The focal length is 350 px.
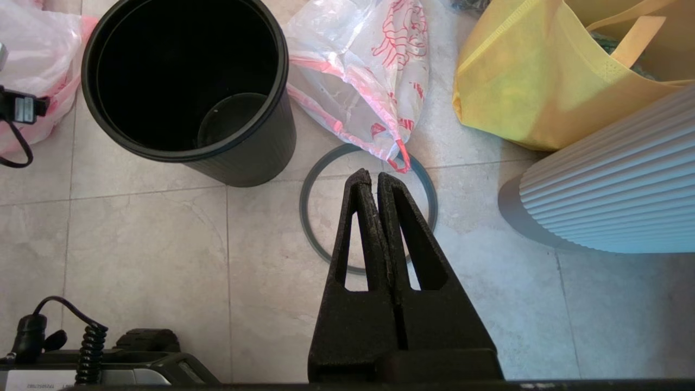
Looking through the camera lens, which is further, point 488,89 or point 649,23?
point 488,89

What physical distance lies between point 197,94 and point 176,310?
0.40 meters

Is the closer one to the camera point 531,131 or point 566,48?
point 566,48

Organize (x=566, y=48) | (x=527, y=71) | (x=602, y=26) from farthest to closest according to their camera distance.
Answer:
(x=602, y=26) → (x=527, y=71) → (x=566, y=48)

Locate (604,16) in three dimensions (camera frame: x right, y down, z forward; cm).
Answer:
(45.7, -32.4, 62.3)

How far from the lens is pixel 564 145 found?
0.53 meters

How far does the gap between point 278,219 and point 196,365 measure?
0.918 feet

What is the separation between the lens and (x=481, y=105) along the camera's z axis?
0.61 metres

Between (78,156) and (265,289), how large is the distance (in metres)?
0.46

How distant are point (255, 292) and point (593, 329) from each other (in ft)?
2.02

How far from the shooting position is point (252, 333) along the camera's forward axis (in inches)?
24.79

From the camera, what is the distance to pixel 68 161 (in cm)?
68.2

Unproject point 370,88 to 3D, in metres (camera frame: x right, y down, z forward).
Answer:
(0.029, -0.154, 0.500)

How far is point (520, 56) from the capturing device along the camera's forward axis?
51.7cm

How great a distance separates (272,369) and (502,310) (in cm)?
42.5

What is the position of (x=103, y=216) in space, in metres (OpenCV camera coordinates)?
(-0.469, 0.038, 0.664)

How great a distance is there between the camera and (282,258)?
649 mm

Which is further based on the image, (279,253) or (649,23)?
(279,253)

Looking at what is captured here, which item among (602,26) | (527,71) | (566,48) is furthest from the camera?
(602,26)

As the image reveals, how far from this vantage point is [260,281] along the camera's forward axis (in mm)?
644

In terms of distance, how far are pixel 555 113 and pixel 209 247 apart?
613 millimetres

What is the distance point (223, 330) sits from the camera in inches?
24.83

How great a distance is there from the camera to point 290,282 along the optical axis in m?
0.64
